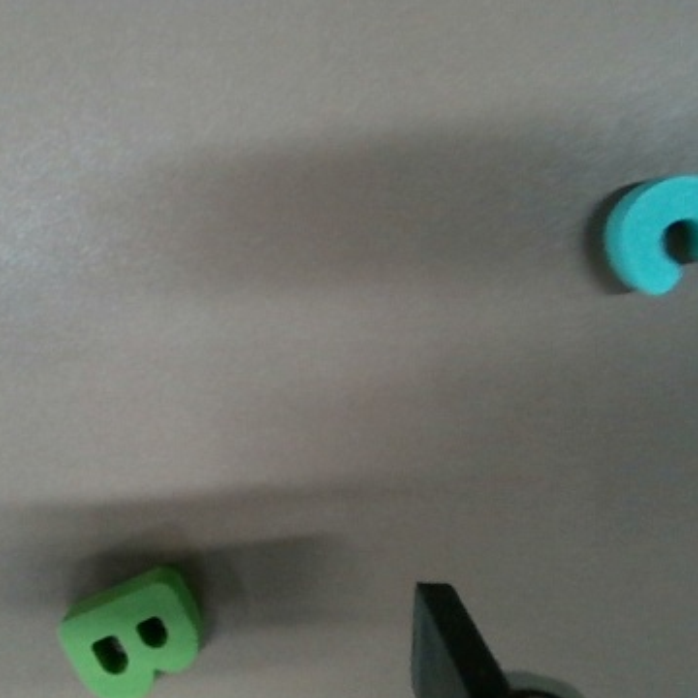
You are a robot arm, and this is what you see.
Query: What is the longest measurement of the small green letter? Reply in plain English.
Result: About 3.3cm.
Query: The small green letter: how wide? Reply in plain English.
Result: 2.2cm or so.
